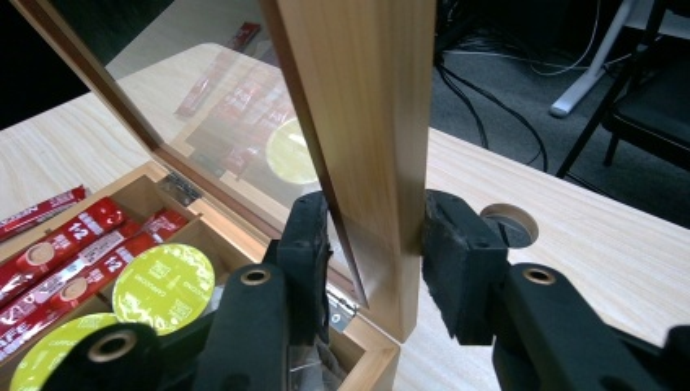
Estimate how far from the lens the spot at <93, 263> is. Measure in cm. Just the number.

21.5

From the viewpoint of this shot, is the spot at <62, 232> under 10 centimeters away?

No.

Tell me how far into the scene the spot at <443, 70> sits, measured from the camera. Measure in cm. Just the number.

175.2

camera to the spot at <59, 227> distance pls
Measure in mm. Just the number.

227

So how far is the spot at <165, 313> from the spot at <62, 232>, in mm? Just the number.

99

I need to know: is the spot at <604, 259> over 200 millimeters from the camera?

Yes.

